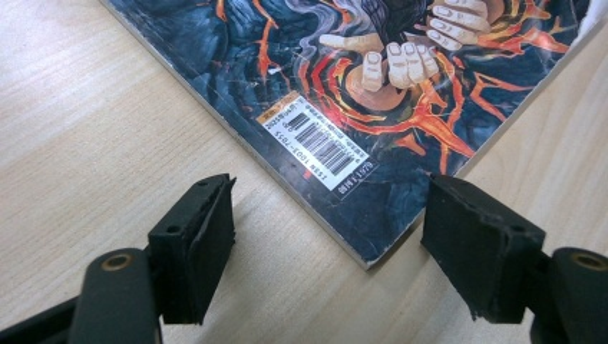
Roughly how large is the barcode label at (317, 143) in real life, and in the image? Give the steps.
Physical span ≈ 4.0 cm
Edge pixels: (275, 104), (350, 173)
Span in the image = sqrt((350 - 275)^2 + (173 - 104)^2) = 102 px
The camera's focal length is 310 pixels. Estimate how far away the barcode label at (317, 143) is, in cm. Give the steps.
Depth = focal length * physical span / span in the image = 310 * 4.0 / 102 = 12.2 cm
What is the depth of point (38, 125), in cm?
12.2
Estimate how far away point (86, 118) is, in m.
0.12
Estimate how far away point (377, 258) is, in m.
0.10
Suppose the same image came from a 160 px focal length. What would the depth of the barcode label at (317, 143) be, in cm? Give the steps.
Depth = focal length * physical span / span in the image = 160 * 4.0 / 102 = 6.3 cm
